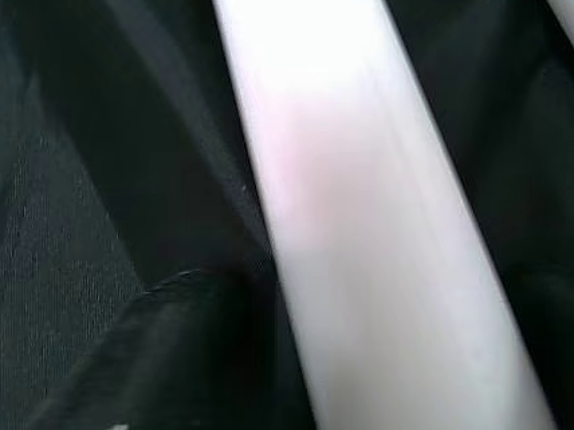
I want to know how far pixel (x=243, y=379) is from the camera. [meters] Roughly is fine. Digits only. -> 0.09
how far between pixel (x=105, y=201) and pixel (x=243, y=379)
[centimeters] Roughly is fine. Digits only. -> 5
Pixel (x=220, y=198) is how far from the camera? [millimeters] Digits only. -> 103
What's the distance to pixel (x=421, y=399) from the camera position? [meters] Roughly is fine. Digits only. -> 0.07
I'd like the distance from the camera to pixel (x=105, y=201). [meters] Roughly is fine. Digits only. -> 0.11
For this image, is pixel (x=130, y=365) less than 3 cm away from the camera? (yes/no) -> no
